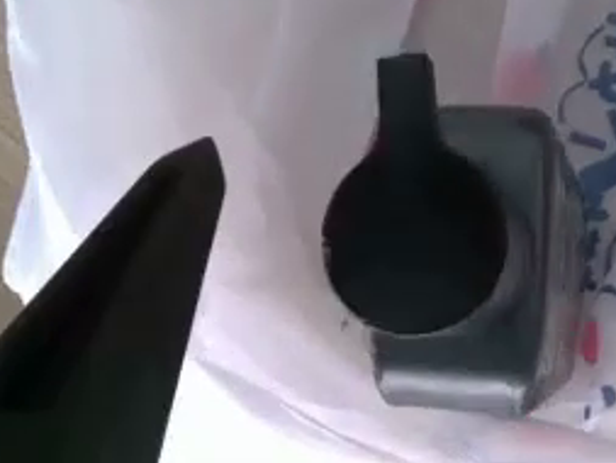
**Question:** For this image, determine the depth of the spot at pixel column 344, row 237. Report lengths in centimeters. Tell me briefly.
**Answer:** Depth: 12.4 cm.

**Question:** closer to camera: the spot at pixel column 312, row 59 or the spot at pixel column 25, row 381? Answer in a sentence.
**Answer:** That would be the spot at pixel column 25, row 381.

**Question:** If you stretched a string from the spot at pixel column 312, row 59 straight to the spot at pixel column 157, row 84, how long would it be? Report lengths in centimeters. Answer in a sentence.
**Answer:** It's about 5.5 cm.

